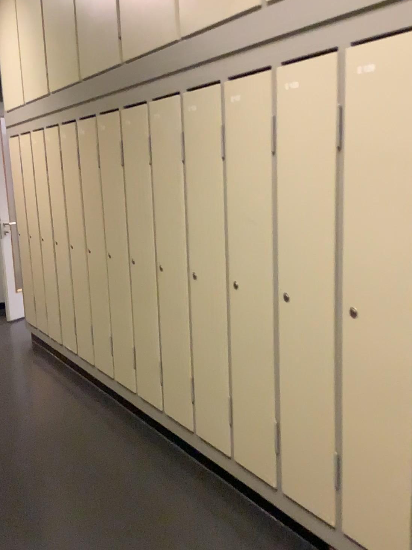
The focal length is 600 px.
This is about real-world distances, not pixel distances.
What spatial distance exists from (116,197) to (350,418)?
1.92 m

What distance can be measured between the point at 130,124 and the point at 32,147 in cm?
185

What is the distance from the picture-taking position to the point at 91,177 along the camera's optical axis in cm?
364

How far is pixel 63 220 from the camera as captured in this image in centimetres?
418

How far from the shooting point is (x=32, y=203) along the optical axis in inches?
192

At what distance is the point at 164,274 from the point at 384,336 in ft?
4.53

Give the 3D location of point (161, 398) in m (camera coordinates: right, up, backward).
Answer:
(-0.23, -0.65, -3.15)

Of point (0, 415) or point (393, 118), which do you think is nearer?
point (393, 118)

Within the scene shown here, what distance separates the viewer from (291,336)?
2.16m

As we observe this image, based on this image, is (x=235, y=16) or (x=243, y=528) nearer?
(x=235, y=16)

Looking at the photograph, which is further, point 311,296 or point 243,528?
point 243,528

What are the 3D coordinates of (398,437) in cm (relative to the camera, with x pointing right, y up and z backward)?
(57, -48, -177)

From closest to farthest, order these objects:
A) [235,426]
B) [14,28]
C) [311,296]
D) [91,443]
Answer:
[311,296], [235,426], [91,443], [14,28]

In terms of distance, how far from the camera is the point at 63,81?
3791mm

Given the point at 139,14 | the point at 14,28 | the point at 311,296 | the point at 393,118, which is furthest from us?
the point at 14,28

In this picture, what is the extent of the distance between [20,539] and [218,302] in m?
1.23

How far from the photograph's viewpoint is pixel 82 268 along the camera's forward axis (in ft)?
12.9

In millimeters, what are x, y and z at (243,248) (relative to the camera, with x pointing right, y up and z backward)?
(148, 103, -2344)

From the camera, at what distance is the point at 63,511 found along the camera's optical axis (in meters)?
2.52

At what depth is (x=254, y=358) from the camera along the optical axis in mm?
2364

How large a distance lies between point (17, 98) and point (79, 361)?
2146mm

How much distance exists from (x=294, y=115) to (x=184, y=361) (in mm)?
1339

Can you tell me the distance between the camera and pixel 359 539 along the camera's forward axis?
6.52 feet
